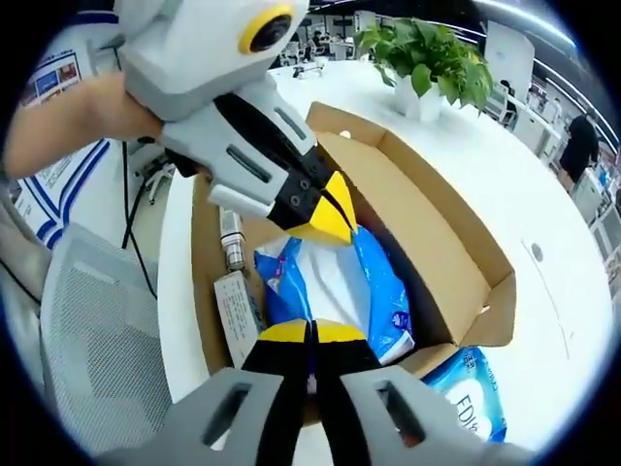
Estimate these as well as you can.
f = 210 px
Tell me if the small carton @ (236,310) is beyond 30 centimetres from the camera.
a. Yes
b. No
Answer:
b
Between the small carton @ (236,310) and the pack @ (336,286), what's the distance?
a. 8.0 centimetres
b. 4.2 centimetres
c. 15.1 centimetres
d. 28.5 centimetres
Answer:
a
Quick one: the pack @ (336,286) nearer the lens than the metal cylinder @ (230,239)?
a. No
b. Yes
Answer:
b
Quick one: the spot at pixel (398,169) or the spot at pixel (356,366), which is farther out from the camera?
a. the spot at pixel (398,169)
b. the spot at pixel (356,366)
Answer:
a
Is the distance from the camera to the spot at pixel (411,189) greater than the distance to the spot at pixel (171,115)?
a. No
b. Yes
Answer:
b
please estimate depth for the spot at pixel (241,219)
a. 25.8 centimetres
b. 43.9 centimetres
c. 15.2 centimetres
d. 74.4 centimetres
Answer:
a
Estimate the real-world distance between the spot at pixel (171,115) and the spot at pixel (241,219).
a. 20.6 centimetres
b. 32.4 centimetres
Answer:
a
